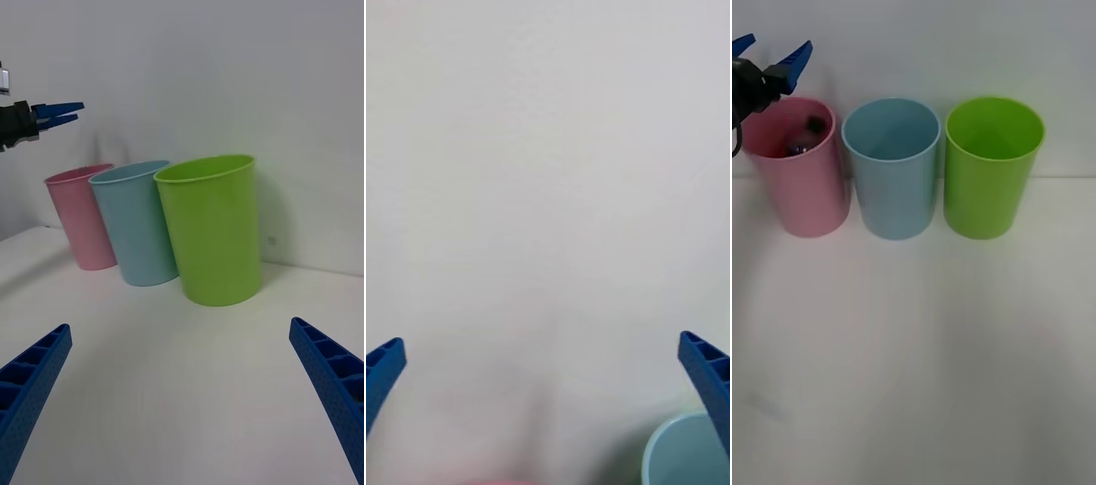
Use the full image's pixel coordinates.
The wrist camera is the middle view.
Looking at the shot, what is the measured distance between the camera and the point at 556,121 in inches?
7.22

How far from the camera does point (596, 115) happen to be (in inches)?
7.54

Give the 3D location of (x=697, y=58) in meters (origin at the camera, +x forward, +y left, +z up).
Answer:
(0.207, -0.086, 0.106)

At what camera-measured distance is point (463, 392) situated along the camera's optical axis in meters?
0.208

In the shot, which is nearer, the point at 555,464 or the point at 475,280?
the point at 475,280

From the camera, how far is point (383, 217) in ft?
0.531

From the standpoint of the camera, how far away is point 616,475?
29.1 centimetres

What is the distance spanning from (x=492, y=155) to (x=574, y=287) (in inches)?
3.58

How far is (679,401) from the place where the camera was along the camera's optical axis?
301 mm

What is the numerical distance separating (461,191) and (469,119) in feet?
0.109

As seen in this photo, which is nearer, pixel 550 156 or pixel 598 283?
pixel 550 156

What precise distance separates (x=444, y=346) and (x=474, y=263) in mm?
48

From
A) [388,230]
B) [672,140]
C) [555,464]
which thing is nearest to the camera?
[388,230]

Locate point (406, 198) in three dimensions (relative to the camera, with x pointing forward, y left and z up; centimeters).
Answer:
(16.3, 6.4, 2.0)

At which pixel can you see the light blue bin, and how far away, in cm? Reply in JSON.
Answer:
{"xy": [690, 482], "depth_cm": 29.8}

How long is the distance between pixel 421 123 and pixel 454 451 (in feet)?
0.622

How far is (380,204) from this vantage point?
0.160 metres

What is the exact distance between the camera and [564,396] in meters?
0.244
